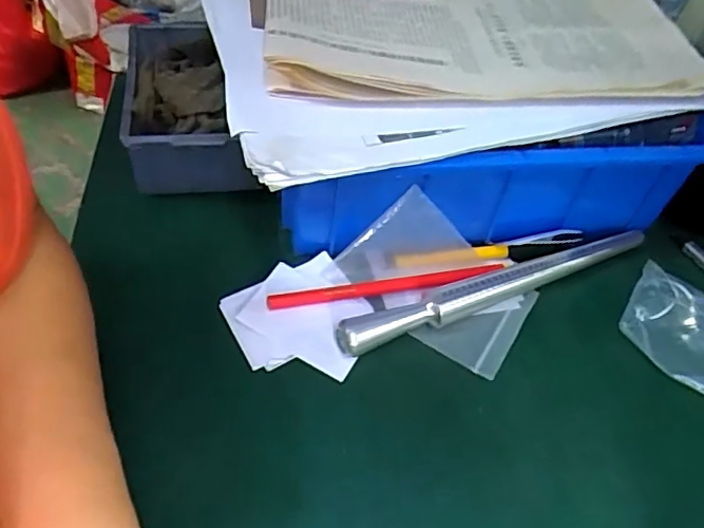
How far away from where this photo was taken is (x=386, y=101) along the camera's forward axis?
35.4 cm

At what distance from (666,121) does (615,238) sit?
0.280 feet

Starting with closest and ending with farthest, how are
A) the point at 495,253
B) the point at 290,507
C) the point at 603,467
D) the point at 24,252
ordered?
the point at 24,252 → the point at 290,507 → the point at 603,467 → the point at 495,253

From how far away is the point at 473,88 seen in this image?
35.6 centimetres

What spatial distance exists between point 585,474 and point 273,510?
0.166m

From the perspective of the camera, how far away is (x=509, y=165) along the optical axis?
1.140 feet

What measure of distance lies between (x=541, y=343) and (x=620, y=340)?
1.97 inches

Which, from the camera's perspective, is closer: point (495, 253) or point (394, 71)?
point (394, 71)

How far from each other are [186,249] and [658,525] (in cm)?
31.8

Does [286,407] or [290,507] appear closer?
[290,507]

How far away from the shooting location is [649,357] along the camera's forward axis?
35.9cm

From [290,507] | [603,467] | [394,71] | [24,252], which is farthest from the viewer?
[394,71]

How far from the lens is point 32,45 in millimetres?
1948

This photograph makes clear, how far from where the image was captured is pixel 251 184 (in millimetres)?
418

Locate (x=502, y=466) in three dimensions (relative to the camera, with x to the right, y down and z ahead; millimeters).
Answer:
(80, 107, 311)

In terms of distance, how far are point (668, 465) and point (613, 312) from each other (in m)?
0.099

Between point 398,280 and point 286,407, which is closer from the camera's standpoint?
point 286,407

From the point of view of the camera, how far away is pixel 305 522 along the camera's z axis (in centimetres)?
28.5

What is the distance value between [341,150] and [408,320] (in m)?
0.108

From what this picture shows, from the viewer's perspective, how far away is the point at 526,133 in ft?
1.140

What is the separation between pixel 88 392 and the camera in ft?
0.796

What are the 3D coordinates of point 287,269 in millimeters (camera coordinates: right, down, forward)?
(-41, 4, 376)

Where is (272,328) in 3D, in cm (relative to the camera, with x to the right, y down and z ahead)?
(-4.7, 3.9, 35.1)
